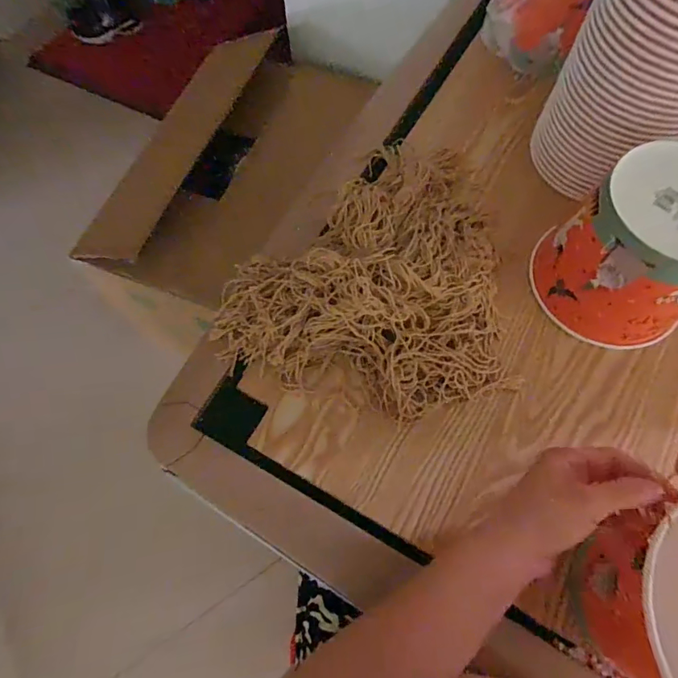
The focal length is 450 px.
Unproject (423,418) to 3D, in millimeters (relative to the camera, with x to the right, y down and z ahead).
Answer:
(82, 77, 438)

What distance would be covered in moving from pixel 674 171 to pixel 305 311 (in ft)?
1.142

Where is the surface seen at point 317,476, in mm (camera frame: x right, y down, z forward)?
(-20, 131, 430)

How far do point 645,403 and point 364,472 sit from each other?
0.951ft

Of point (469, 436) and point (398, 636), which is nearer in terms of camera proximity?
point (398, 636)

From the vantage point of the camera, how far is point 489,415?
0.444 m

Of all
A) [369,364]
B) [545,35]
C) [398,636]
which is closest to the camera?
[398,636]

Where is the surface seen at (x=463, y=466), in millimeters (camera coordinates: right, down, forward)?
(118, 121, 429)

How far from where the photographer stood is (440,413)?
0.437m

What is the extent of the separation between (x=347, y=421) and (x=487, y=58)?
1.709ft

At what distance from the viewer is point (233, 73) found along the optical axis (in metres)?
0.899

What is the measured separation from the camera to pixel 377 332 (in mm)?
438

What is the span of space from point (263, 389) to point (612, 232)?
1.140ft

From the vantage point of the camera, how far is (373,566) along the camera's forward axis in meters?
0.399

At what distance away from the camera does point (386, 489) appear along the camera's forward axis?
1.390 ft

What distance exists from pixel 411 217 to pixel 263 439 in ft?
0.912

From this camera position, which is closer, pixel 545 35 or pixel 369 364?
pixel 369 364

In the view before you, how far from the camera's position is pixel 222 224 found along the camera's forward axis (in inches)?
33.51

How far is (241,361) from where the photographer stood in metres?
0.471

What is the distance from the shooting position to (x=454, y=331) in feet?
1.446

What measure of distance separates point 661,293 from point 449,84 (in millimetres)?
385

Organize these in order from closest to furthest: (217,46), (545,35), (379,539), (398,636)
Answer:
(398,636) < (379,539) < (545,35) < (217,46)
